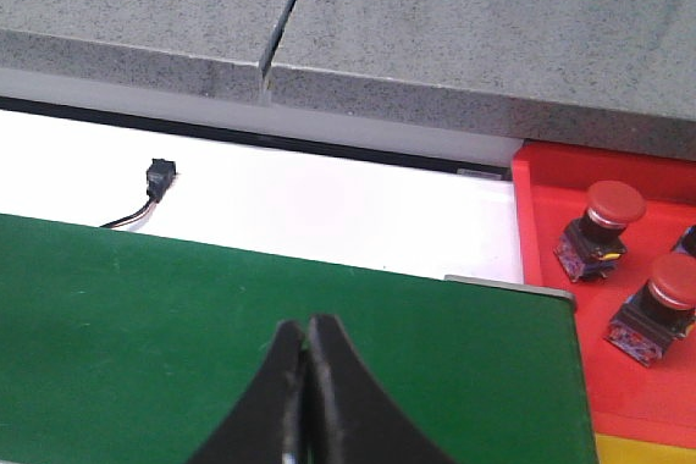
In the end effector frame, the vertical misalignment between the approach axis and the red tray at (638, 402) is 0.186 metres down.
The distance from the fingertips to the red button at (613, 200) is 0.359 metres.
Looking down the gripper's axis, the fingertips are behind the red tray at (638, 402) by 0.223 metres.
Relative to the end effector, the red tray at (638, 402) falls on the right.
